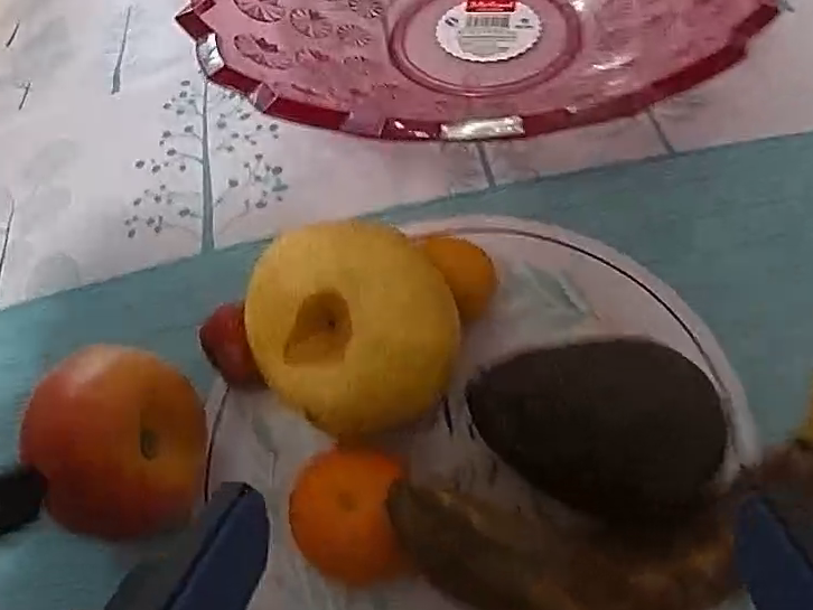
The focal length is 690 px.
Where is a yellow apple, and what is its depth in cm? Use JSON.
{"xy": [352, 329], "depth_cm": 19.6}
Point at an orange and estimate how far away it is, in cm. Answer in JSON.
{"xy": [344, 514], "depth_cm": 19.2}
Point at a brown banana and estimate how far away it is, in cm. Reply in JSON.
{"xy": [566, 568], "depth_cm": 18.0}
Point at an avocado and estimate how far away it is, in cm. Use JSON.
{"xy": [599, 428], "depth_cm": 19.2}
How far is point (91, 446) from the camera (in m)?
0.18
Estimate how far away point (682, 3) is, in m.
0.29
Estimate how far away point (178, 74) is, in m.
0.34
